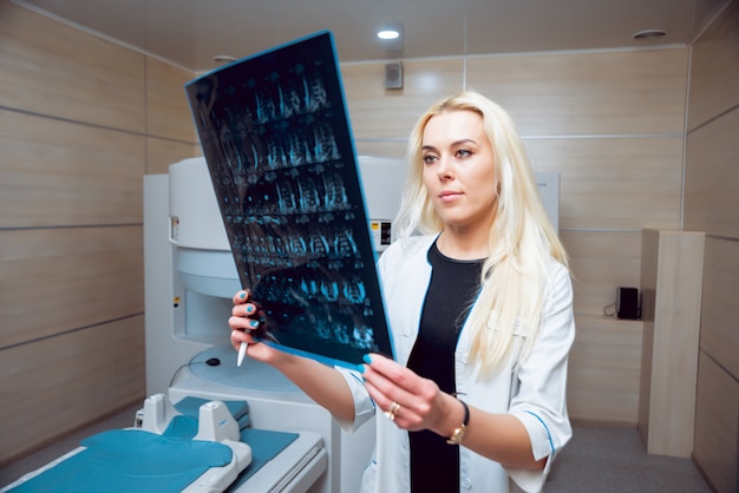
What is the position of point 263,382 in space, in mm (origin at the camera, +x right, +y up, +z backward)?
(-371, -479, -1914)

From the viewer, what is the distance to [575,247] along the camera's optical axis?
12.3ft

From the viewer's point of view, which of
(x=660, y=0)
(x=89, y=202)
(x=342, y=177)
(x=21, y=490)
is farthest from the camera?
(x=89, y=202)

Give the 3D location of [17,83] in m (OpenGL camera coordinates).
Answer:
(-1.87, 0.87, -2.89)

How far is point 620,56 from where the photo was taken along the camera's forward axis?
3.60 meters

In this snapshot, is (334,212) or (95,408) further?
(95,408)

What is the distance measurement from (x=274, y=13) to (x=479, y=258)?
2395 millimetres

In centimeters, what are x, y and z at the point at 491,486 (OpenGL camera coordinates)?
(25, -49, -111)

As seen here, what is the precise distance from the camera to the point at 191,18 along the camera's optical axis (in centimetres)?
309

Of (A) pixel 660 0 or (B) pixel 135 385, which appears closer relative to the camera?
(A) pixel 660 0

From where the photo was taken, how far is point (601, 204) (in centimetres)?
370

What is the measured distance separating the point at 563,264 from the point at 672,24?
274 cm

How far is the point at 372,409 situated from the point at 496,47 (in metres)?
3.09

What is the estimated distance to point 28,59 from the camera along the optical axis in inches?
116

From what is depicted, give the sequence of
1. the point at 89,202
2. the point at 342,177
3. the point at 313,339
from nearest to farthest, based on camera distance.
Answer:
the point at 342,177 → the point at 313,339 → the point at 89,202

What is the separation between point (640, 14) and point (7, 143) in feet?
11.3

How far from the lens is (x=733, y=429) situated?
2.49m

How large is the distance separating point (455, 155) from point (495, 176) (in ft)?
0.30

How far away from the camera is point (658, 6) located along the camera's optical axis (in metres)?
2.86

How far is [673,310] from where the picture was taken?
124 inches

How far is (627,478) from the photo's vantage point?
2979 mm

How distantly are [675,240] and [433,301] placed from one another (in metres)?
2.55

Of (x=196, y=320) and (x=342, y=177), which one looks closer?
(x=342, y=177)
